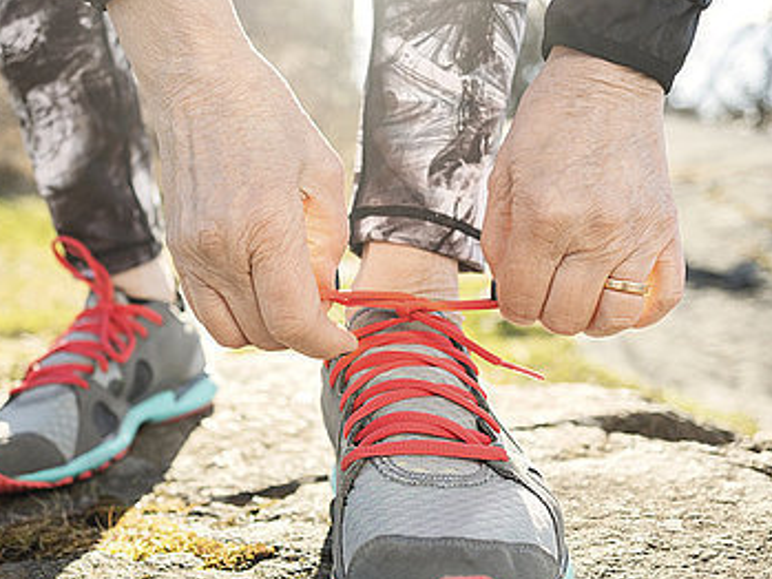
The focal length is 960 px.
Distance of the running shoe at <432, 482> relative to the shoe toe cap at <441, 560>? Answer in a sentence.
A string stretched from the shoe toe cap at <441, 560> to the running shoe at <432, 482> would measure 5.5 centimeters.
